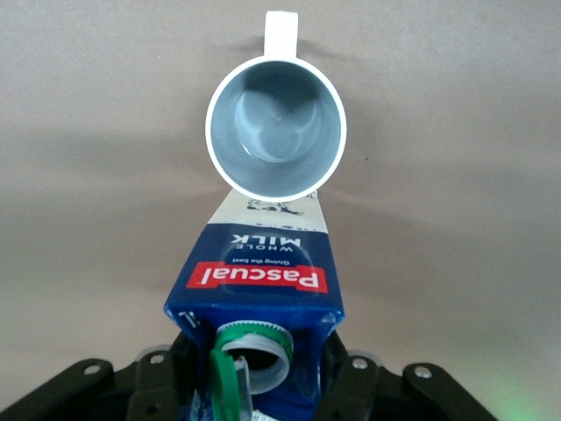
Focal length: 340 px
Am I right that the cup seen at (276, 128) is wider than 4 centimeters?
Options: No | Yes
Yes

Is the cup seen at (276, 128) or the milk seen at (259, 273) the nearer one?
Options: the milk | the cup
the milk

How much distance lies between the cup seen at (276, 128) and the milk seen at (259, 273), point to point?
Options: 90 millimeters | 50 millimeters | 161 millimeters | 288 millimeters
161 millimeters

